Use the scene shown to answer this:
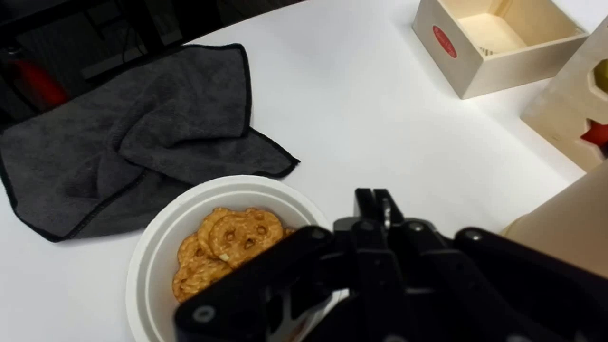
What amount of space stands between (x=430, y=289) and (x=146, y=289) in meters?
0.22

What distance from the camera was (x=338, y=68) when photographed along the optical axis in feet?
1.42

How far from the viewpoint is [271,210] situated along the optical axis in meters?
0.30

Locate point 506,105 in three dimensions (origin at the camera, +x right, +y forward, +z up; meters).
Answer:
(0.232, 0.405, 0.077)

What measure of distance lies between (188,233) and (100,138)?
0.18 m

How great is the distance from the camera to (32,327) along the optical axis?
29.0cm

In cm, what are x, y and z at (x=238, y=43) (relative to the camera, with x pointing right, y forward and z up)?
(-8.4, 43.5, 16.0)

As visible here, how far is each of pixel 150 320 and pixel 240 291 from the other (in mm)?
186

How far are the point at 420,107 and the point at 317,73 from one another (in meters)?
0.13

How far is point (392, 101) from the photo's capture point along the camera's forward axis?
0.41m

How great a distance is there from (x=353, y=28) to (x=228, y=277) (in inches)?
17.24

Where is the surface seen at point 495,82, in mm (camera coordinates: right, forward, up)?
(214, 394, 101)

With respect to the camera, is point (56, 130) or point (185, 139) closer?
point (185, 139)

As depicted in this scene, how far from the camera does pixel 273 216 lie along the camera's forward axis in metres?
0.30

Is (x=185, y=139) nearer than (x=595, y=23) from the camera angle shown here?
Yes

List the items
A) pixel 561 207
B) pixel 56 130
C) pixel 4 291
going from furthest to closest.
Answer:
pixel 56 130, pixel 4 291, pixel 561 207

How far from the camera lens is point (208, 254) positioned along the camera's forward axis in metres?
0.28

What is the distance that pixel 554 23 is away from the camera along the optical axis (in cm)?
40.6

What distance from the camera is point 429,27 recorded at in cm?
42.9

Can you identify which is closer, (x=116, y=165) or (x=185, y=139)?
(x=116, y=165)

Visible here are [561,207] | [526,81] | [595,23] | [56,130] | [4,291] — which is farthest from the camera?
[595,23]

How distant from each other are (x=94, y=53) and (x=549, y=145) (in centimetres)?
173.8

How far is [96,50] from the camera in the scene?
5.073 ft
